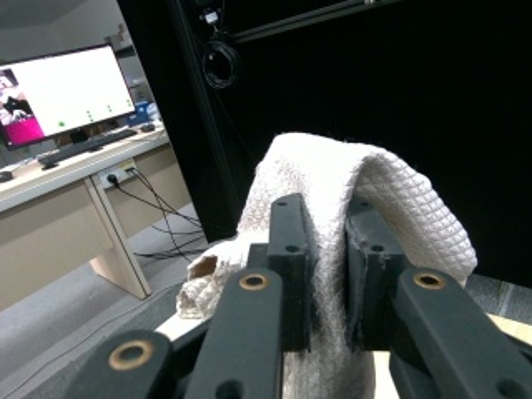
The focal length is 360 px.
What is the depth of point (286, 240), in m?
0.08
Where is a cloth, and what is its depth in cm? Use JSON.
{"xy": [330, 185], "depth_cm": 9.7}
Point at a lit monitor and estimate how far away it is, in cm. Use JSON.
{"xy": [50, 93], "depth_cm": 169.5}
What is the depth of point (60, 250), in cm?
150.3
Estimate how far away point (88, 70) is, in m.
1.78
